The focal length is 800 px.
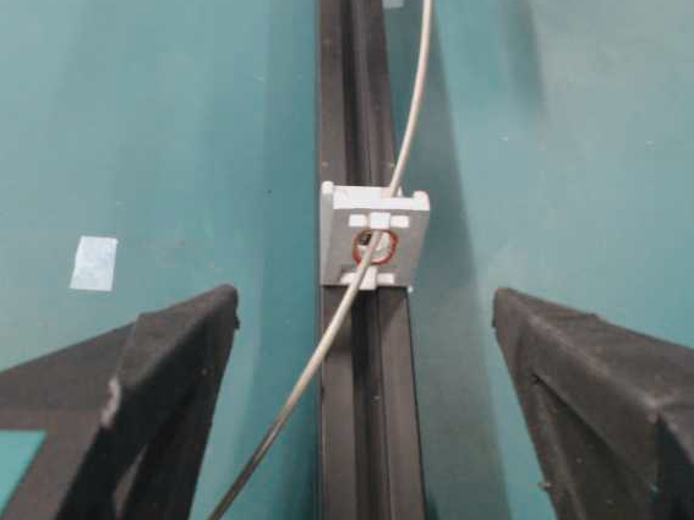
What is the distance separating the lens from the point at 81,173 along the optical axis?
0.771 ft

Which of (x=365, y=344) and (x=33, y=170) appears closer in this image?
(x=365, y=344)

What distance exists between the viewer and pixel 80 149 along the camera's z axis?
0.24m

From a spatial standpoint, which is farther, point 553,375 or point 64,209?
point 64,209

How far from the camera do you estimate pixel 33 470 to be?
7.1cm

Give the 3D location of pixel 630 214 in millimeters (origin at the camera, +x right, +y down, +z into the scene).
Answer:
(88, -14, 247)

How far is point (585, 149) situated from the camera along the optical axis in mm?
263

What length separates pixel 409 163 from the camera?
0.825ft

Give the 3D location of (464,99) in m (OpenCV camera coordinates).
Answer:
(0.040, -0.055, 0.272)

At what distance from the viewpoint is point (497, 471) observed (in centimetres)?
19.2

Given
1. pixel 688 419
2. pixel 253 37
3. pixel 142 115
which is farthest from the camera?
pixel 253 37

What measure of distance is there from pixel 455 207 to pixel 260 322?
72 millimetres

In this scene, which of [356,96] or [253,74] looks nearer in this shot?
[356,96]

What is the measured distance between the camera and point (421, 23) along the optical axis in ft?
0.96

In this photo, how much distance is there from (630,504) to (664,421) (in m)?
0.03

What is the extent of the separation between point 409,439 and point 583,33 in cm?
20.4

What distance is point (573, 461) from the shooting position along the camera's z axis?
122 mm

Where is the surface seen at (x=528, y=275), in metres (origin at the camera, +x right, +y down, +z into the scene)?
(0.052, 0.005, 0.229)

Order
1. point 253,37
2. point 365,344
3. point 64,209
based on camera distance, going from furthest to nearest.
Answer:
1. point 253,37
2. point 64,209
3. point 365,344

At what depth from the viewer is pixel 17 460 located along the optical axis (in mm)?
72

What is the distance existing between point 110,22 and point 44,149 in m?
0.06

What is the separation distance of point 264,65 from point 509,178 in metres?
0.09

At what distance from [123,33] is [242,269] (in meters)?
0.11
